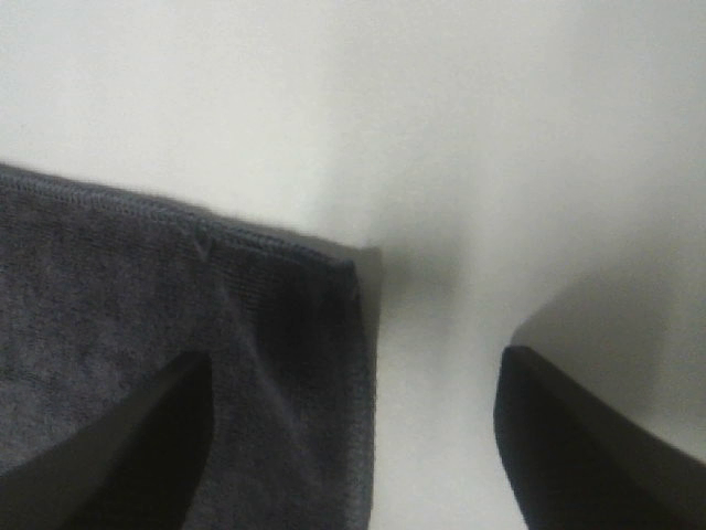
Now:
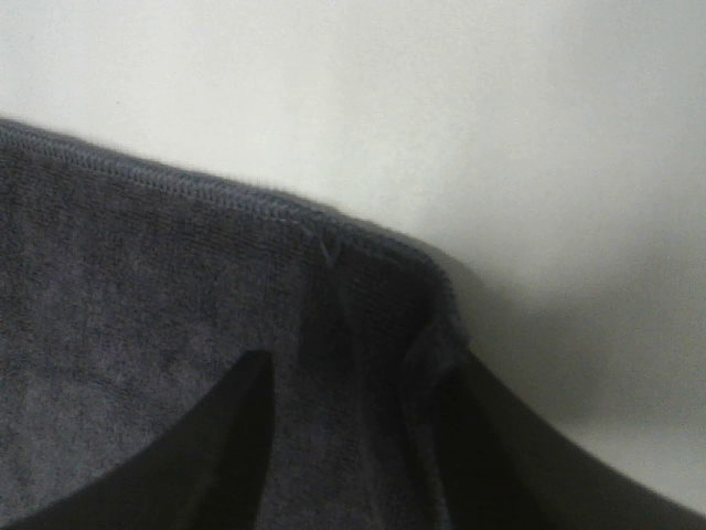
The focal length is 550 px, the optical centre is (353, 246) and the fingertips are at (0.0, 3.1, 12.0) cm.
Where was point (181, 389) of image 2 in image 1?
[96, 379]
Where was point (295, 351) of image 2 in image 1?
[185, 338]
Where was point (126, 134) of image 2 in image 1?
[29, 153]
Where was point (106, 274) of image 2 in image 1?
[24, 280]
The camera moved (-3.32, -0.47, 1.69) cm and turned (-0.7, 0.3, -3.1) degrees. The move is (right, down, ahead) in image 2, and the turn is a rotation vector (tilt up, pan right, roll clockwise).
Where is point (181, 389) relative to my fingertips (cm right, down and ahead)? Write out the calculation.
In image 1: (96, 379)
Lens distortion: small
Corrected for the turn = (96, 379) rotated by (0.7, -0.3, 3.1) degrees = (87, 358)
Shift in x = 87 − 181 = -94 px
Pixels from centre = 87 − 353 = -266 px
Depth = (focal length × move right − pixels from centre × move ahead) ÷ shift = (550 × (-3.32) − (-266) × 1.69) ÷ (-94) = (-1826 − (-449.54)) ÷ (-94) = -1376.46 ÷ (-94) = 14.6 cm
Right of the camera = (x − centre x) × depth ÷ focal length = (181 − 353) × 14.6 ÷ 550 = -4.6 cm
Down from the camera = (y − centre y) × depth ÷ focal length = (389 − 246) × 14.6 ÷ 550 = 3.8 cm
Offset = (right, down, depth) − fingertips = (-4.6, 3.8, 14.6) − (0.0, 3.1, 12.0) = (-4.6, 0.7, 2.6) cm
Between the fingers? no
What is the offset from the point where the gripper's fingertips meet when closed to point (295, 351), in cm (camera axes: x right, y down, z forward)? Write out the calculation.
In image 1: (185, 338)
Lens distortion: small
Corrected for the turn = (185, 338) rotated by (0.7, -0.3, 3.1) degrees = (178, 322)
Shift in x = 178 − 295 = -117 px
Pixels from centre = 178 − 353 = -175 px
Depth = (focal length × move right − pixels from centre × move ahead) ÷ shift = (550 × (-3.32) − (-175) × 1.69) ÷ (-117) = (-1826 − (-295.75)) ÷ (-117) = -1530.25 ÷ (-117) = 13.1 cm
Right of the camera = (x − centre x) × depth ÷ focal length = (295 − 353) × 13.1 ÷ 550 = -1.4 cm
Down from the camera = (y − centre y) × depth ÷ focal length = (351 − 246) × 13.1 ÷ 550 = 2.5 cm
Offset = (right, down, depth) − fingertips = (-1.4, 2.5, 13.1) − (0.0, 3.1, 12.0) = (-1.4, -0.6, 1.1) cm
Between the fingers? maybe
